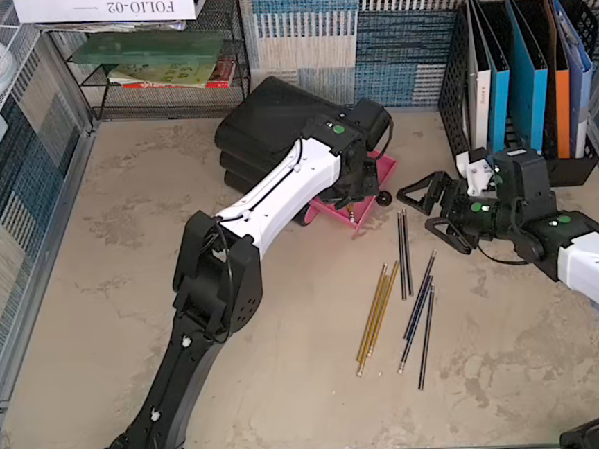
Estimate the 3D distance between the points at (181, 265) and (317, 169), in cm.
20.0
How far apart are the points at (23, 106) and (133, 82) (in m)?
0.229
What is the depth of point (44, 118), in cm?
110.3
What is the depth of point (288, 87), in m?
1.037
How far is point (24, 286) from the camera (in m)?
1.011
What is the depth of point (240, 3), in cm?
102.3
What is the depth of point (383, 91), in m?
1.239
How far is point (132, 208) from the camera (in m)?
1.071
